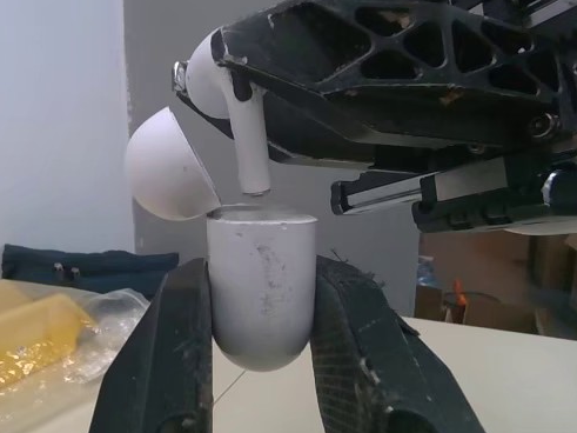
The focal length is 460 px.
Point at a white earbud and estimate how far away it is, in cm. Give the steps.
Location: (212, 92)
Opposite edges: (198, 46), (268, 169)
Size in pixels = sqrt((268 - 198)^2 + (169 - 46)^2) = 142 px
Actual size: about 2.5 cm
Distance = focal length * actual size / size in pixels = 460 * 2.5 / 142 = 8.1 cm
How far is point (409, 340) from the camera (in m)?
0.066
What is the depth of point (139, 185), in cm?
8.5
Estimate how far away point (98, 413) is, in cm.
6.1
